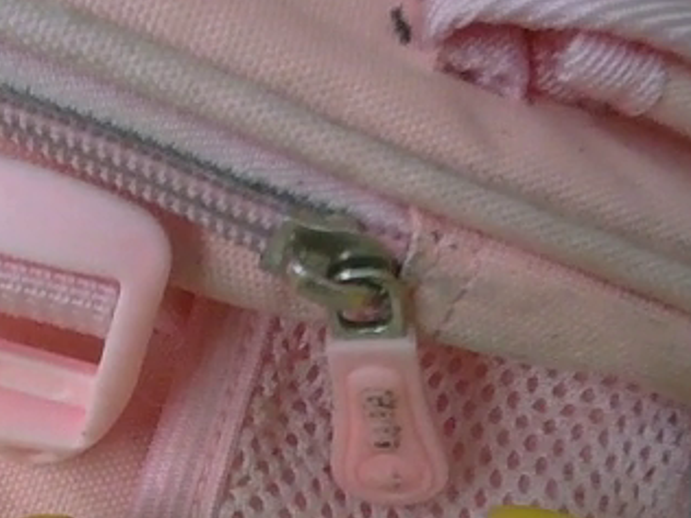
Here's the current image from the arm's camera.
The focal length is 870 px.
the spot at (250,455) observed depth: 10 cm
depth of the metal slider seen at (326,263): 9 cm
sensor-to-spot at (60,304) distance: 8 cm
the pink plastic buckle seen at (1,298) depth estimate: 8 cm
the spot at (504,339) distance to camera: 10 cm
